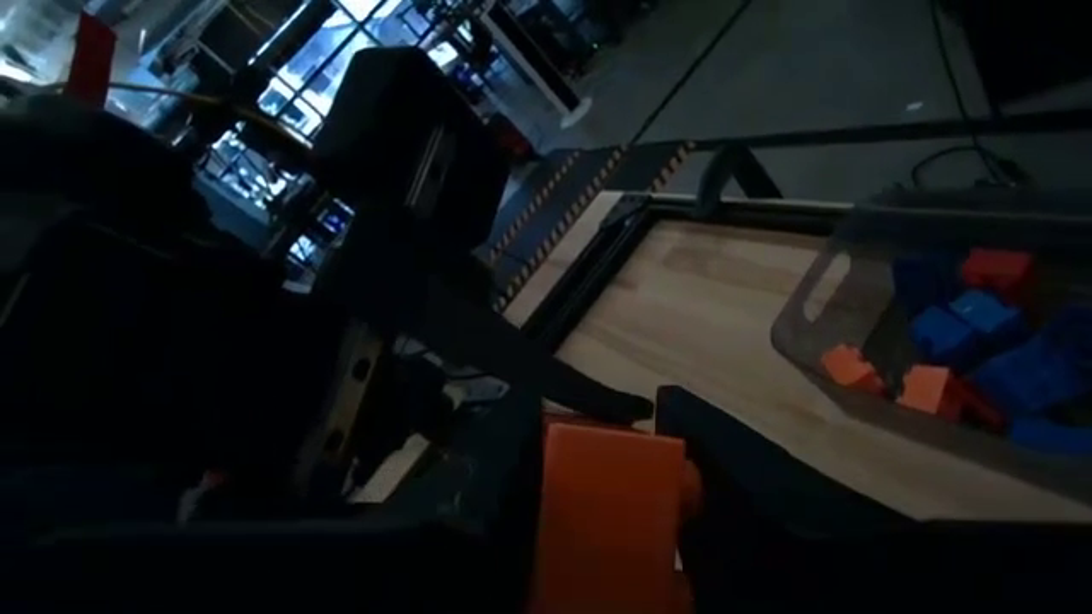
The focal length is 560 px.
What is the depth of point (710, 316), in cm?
53.0
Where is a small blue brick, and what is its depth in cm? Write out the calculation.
Position in the image: (1029, 377)
Opposite edges: (1014, 349), (1044, 410)
Size in pixels = sqrt((1044 - 1014)**2 + (410 - 349)**2) = 68 px
True size ~ 3.4 cm
Distance = focal length * true size / size in pixels = 560 * 3.4 / 68 = 28.0 cm
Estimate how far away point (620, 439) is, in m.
0.074
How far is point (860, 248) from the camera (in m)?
0.386
